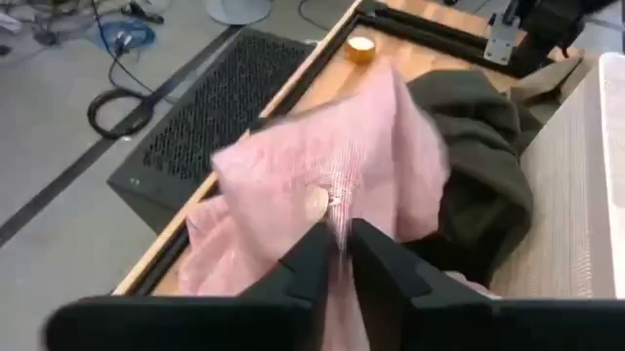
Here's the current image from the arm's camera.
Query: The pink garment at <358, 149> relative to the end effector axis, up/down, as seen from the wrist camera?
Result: Up by 2.1 cm
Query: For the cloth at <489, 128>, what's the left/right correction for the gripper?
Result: Right by 23.3 cm
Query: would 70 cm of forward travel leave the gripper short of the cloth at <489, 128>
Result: No
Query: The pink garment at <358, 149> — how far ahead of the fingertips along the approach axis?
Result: Around 3.4 cm
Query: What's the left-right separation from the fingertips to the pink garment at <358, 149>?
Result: Right by 0.8 cm
